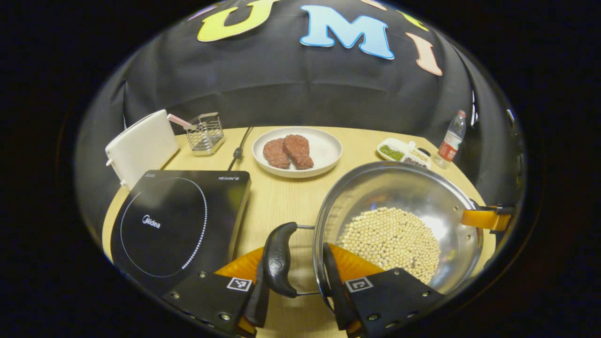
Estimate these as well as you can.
From the lens, the spot at pixel (382, 257) is about 0.148 m away.
Of the two, the black induction cooktop seen at (178, 220) and the plate seen at (324, 150), the farther is the plate.
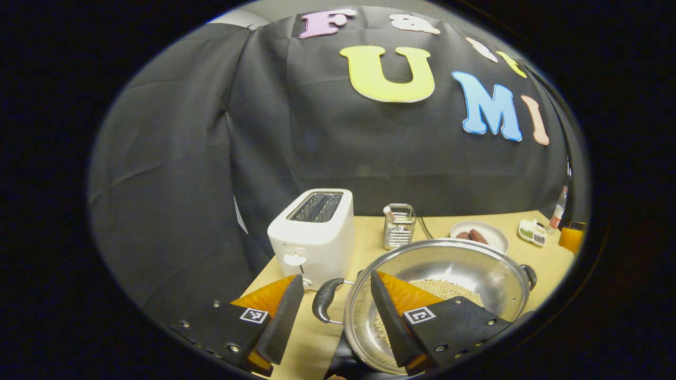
From the lens, the pot seen at (465, 264) is about 0.200 m away.
